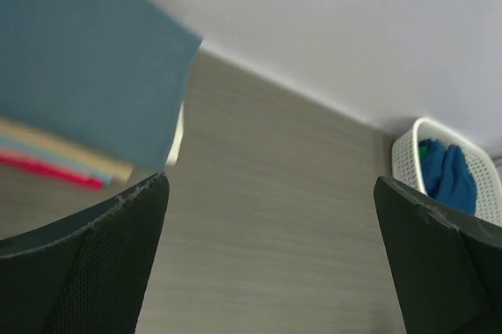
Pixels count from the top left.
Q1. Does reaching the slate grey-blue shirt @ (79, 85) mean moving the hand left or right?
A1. left

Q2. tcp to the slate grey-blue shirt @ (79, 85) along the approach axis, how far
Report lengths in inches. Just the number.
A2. 7.3

